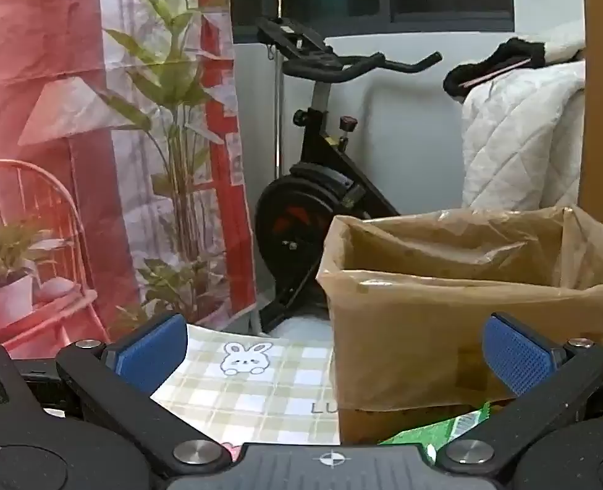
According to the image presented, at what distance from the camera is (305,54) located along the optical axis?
1275 mm

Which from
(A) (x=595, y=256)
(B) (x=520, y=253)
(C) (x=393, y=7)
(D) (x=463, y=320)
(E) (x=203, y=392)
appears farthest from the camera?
(C) (x=393, y=7)

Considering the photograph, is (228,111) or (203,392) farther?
(228,111)

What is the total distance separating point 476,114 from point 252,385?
2.530ft

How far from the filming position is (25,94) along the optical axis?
2.517 ft

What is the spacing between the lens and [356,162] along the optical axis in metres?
1.703

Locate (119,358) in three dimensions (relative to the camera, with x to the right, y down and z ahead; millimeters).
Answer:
(-43, 27, 101)

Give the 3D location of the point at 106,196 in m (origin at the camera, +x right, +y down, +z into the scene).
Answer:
(-0.443, -0.102, 0.975)

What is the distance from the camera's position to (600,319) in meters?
0.333

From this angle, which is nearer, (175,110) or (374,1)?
(175,110)

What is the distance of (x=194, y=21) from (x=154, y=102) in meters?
0.236

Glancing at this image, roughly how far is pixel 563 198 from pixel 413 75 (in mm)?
758

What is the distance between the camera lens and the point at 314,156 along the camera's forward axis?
144.7 cm

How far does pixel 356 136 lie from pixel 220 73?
26.32 inches

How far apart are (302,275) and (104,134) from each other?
871mm

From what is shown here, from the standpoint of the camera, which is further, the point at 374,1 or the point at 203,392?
the point at 374,1

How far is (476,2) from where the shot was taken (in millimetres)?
1309

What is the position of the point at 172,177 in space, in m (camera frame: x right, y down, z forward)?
(-0.321, -0.164, 1.105)

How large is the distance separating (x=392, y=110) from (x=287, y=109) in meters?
0.457

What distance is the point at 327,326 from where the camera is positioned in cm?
165.1

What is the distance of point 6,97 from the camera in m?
0.736

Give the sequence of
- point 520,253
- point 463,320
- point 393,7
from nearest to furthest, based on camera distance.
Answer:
point 463,320, point 520,253, point 393,7

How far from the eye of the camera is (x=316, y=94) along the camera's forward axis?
4.486 feet
